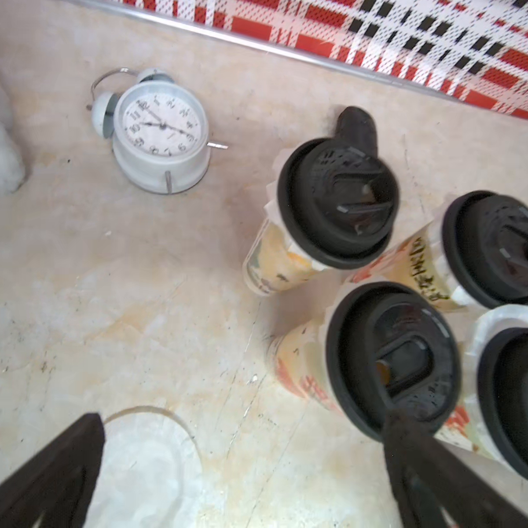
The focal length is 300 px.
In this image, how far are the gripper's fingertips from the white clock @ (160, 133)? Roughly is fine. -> 32 cm from the fingertips.
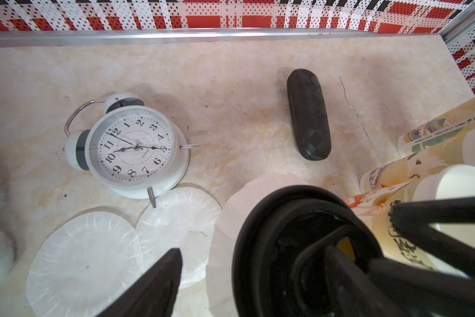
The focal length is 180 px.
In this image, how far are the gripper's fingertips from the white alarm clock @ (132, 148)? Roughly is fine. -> 21 cm from the fingertips.
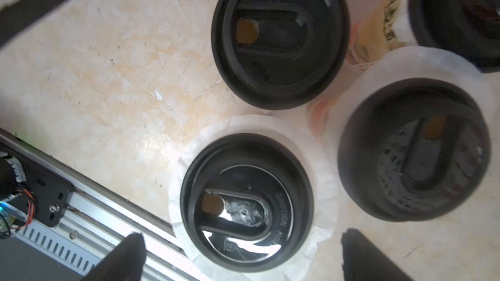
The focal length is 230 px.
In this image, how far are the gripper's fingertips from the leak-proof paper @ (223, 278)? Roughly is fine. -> 9 cm from the fingertips.
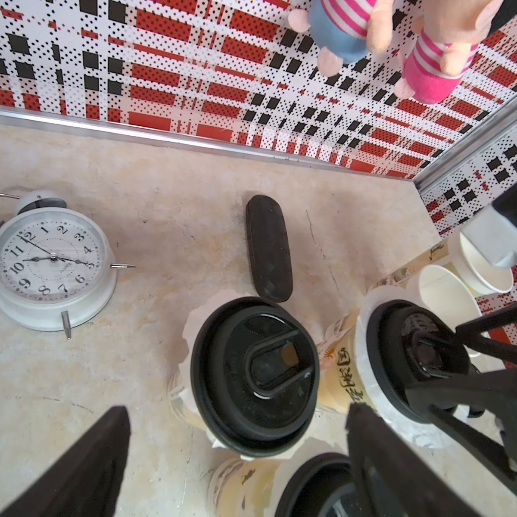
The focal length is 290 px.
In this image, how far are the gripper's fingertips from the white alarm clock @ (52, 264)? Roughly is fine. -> 27 cm from the fingertips.
